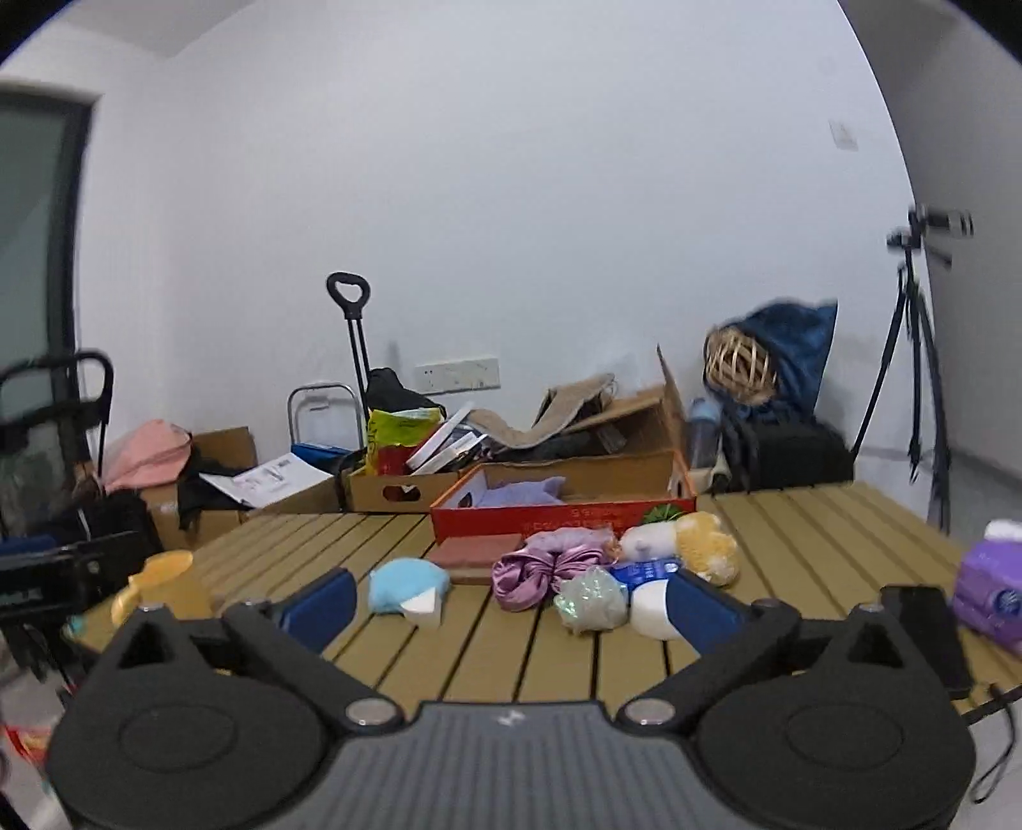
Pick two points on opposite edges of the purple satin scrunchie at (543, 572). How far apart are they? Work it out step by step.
Actual size ≈ 10.6 cm
Opposite edges: (494, 595), (580, 545)
Apparent size = √((580 - 494)² + (595 - 545)²) = 99 px
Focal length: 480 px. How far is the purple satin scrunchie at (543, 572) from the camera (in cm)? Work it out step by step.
Distance from the camera = focal length · actual size / apparent size = 480 · 10.6 / 99 = 51.4 cm
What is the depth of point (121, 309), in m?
1.50
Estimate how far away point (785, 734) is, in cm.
4.6
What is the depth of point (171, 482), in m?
1.34
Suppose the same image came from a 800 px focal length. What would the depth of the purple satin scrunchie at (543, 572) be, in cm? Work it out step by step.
Distance from the camera = focal length · actual size / apparent size = 800 · 10.6 / 99 = 85.7 cm
